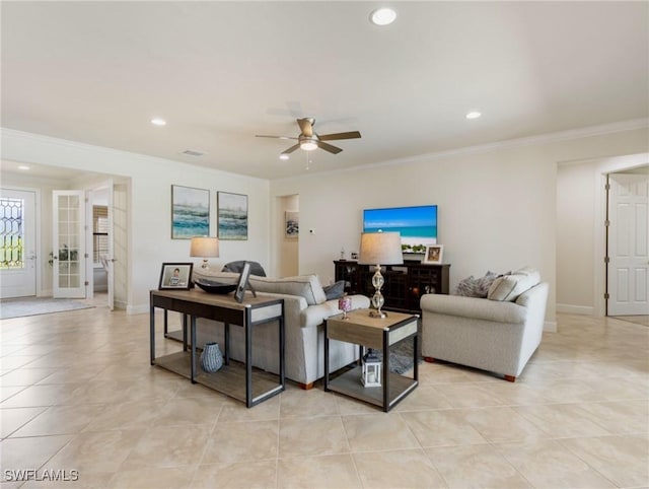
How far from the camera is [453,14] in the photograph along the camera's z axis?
2047 mm

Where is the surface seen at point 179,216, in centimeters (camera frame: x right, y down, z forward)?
(-267, -52, 601)

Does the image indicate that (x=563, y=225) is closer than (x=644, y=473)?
No

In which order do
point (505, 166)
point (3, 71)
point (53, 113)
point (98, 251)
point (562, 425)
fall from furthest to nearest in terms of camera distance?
1. point (98, 251)
2. point (505, 166)
3. point (53, 113)
4. point (3, 71)
5. point (562, 425)

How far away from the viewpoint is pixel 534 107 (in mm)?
3463

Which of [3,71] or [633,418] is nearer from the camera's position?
[633,418]

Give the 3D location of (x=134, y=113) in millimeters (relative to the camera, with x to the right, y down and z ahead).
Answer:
(-2117, -1462, 3619)

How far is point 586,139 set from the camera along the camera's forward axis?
4.18m

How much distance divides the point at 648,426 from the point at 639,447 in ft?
1.14

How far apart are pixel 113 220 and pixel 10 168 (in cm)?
269

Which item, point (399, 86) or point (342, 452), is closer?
point (342, 452)

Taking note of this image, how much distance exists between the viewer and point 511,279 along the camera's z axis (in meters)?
2.83

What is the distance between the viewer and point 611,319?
16.7 ft

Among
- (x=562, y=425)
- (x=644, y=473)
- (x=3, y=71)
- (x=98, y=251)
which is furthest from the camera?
(x=98, y=251)

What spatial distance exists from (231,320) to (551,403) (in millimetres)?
2495

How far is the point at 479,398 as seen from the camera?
254 centimetres

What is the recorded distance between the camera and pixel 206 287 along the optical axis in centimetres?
291

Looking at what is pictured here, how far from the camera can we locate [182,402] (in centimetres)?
246

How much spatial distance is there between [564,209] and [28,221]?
1070 cm

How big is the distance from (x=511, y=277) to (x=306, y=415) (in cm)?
208

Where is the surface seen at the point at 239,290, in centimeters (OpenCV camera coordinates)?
(-67, 37, 257)

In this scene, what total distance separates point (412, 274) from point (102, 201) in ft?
26.2

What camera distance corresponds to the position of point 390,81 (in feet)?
9.52
